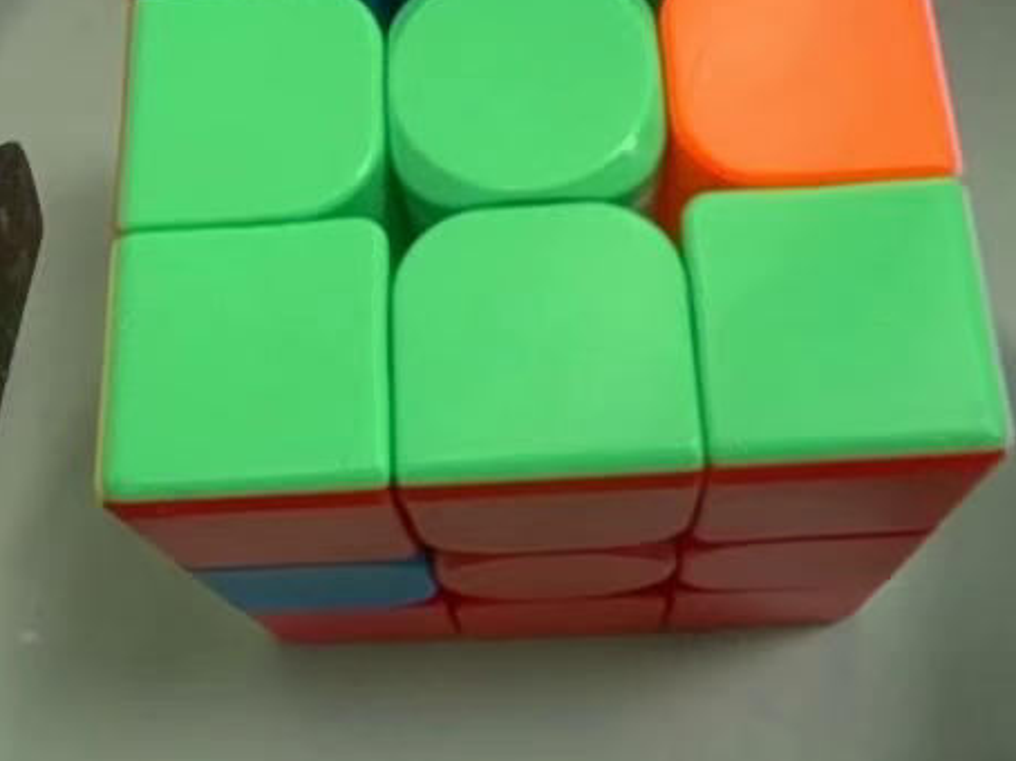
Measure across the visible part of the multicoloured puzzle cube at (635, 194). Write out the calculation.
Actual span ≈ 5.4 cm
Edge pixels: (118, 233), (959, 170)
Span in pixels = √((959 − 118)² + (233 − 170)²) = 843 px
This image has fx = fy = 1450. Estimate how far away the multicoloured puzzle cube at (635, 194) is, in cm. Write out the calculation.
Depth = focal length × actual span / span in pixels = 1450 × 5.4 / 843 = 9.3 cm
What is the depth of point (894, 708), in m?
0.133
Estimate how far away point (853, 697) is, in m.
0.133
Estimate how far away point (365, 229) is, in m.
0.093
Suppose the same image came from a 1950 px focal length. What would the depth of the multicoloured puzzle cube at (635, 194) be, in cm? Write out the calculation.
Depth = focal length × actual span / span in pixels = 1950 × 5.4 / 843 = 12.5 cm
